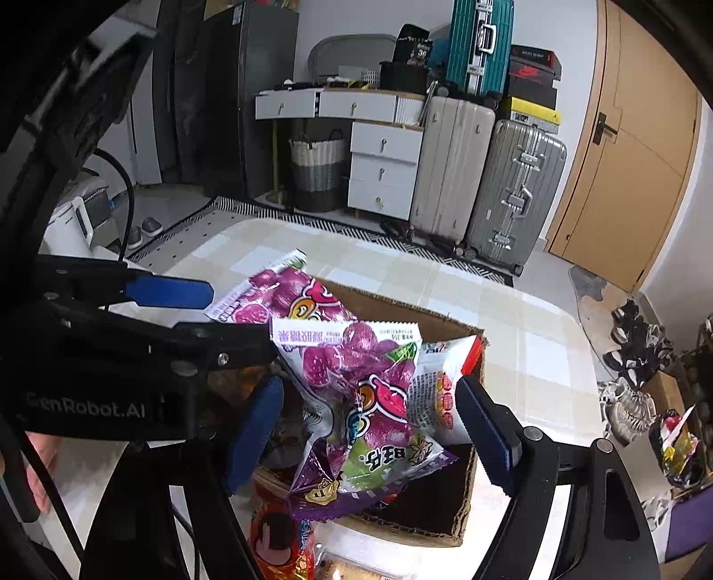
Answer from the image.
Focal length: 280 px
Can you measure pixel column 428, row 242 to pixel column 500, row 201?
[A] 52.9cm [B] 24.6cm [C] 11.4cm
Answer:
[A] 52.9cm
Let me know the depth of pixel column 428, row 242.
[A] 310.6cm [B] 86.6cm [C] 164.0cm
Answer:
[C] 164.0cm
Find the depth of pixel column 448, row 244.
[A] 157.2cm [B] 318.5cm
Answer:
[A] 157.2cm
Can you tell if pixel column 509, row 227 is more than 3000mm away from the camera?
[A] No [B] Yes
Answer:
[A] No
